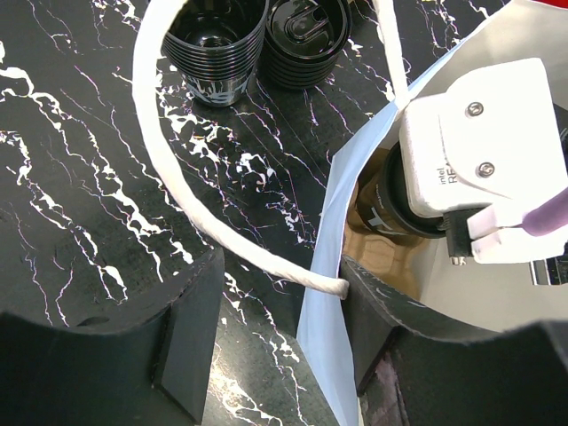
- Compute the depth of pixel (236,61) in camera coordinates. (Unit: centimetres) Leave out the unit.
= 27.3
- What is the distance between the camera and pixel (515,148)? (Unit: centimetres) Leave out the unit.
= 10.7
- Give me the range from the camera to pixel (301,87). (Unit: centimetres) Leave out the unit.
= 38.3
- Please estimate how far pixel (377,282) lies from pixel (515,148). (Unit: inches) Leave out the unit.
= 2.4
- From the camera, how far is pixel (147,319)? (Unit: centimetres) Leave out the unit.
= 7.3
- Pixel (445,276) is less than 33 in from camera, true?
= yes
